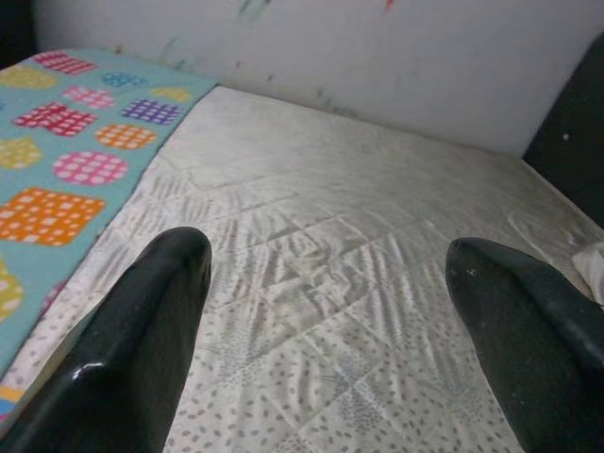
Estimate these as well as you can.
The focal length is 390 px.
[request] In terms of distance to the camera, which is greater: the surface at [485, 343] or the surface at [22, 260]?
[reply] The surface at [22, 260]
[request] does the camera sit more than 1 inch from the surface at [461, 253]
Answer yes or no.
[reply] Yes
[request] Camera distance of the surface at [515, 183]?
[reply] Approximately 48.2 inches
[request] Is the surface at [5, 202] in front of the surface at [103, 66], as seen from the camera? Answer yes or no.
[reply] Yes
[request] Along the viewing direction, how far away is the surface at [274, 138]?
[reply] Approximately 41.2 inches
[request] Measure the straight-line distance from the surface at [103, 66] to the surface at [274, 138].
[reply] Approximately 22.5 inches
